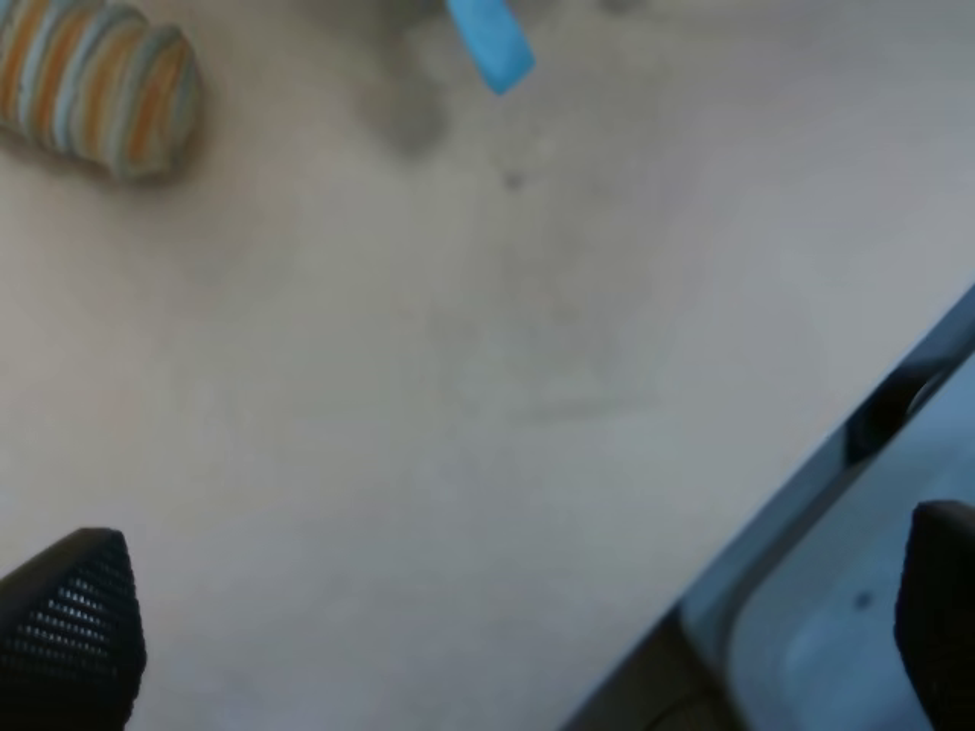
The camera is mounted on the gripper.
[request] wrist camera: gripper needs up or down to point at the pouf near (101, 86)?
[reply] In image space, the end effector points at the pouf near (101, 86) after moving up.
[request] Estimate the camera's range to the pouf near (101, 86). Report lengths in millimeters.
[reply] The depth of the pouf near (101, 86) is 350 mm.
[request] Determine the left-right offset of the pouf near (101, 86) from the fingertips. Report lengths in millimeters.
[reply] I need to move sideways to line up with the pouf near (101, 86), and the move is 146 mm to the left.
